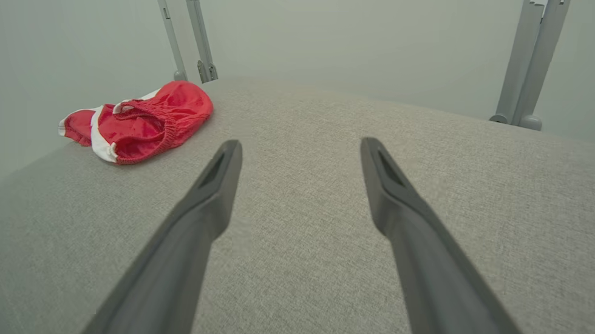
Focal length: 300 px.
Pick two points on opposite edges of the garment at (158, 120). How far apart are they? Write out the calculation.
True size ≈ 20.8 cm
Endpoints: (81, 144), (212, 104)
Size in pixels = √((212 - 81)² + (144 - 104)²) = 137 px
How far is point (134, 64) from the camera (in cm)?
99.0
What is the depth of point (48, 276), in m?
0.268
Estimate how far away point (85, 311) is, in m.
0.232
